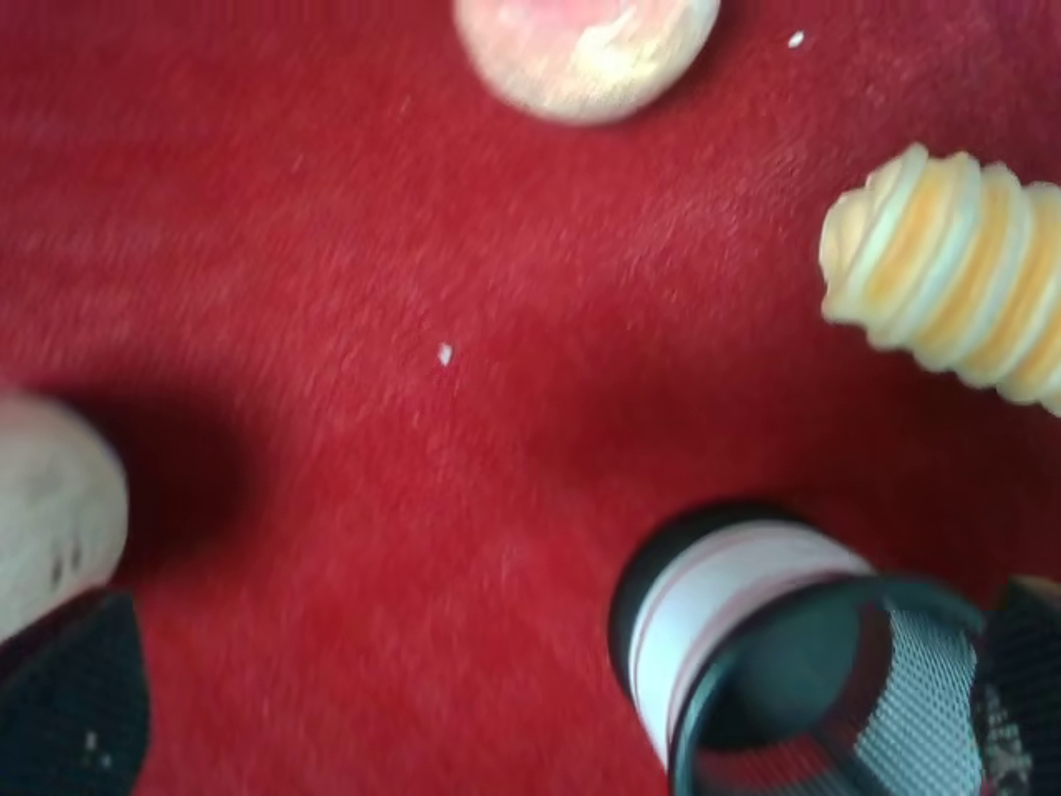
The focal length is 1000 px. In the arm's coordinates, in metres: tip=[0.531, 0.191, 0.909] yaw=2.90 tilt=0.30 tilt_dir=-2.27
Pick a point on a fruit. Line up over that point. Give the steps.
Fruit: pixel (589, 50)
Where the gripper would land: (465, 422)
Offset right in the picture ≈ 0.030 m
Offset up in the picture ≈ 0.099 m
Picture right, in the arm's axes = (cos(yaw), sin(yaw)) = (cos(2.90), sin(2.90)) = (-0.971, 0.239)
Picture up, in the arm's axes = (-sin(yaw), cos(yaw)) = (-0.239, -0.971)
Move = offset right × picture right + offset up × picture up = 0.030 × (-0.971, 0.239) + 0.099 × (-0.239, -0.971) = (-0.053, -0.089) m
Goal = tip + move = (0.531, 0.191) + (-0.053, -0.089) = (0.478, 0.102) m
Distance to move = √((-0.053)² + (-0.089)²) = 0.104 m
Lined up before the move (within 0.02 m)? 0.104 ≥ 0.02, so no
